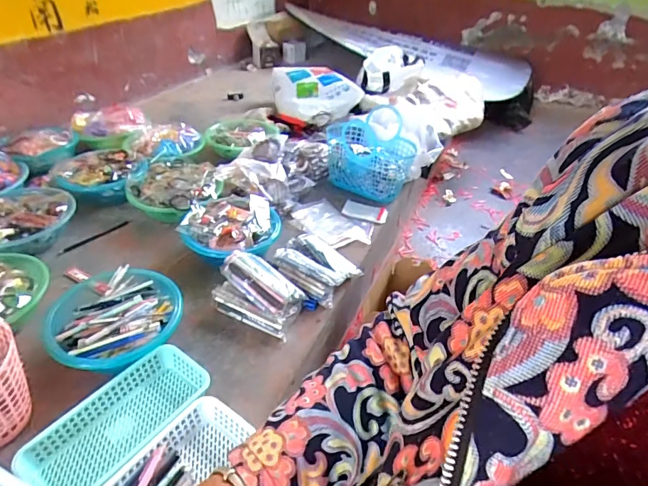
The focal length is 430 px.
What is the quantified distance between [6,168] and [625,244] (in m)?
1.40

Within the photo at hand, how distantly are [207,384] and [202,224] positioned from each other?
1.314 ft

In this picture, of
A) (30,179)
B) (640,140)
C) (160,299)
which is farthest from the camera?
(30,179)

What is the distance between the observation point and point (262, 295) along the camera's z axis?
2.761ft

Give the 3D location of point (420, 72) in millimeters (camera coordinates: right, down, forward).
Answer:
(417, -737, 1851)

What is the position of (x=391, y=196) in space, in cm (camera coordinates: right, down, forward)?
(19.8, -13.7, 125.8)

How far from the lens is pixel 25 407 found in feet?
2.15

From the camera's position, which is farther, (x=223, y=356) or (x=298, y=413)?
(x=223, y=356)

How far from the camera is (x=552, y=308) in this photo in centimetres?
15.8

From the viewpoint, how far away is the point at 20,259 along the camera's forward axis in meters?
0.89

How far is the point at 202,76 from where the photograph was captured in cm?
226.7

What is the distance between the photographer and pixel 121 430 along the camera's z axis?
2.223 feet

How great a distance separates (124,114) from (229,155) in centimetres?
38.8

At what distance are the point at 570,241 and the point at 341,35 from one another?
7.919 ft

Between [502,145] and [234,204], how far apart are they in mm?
1585

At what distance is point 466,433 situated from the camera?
160mm

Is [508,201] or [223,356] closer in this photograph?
[223,356]

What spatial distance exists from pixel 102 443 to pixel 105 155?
2.764 feet

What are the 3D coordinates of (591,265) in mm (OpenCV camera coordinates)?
(99, 8, 158)

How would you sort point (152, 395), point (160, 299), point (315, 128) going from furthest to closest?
point (315, 128) > point (160, 299) > point (152, 395)

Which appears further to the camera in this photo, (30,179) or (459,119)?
(459,119)

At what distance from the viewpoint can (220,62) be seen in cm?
239.0

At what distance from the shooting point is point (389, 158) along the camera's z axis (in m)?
1.20
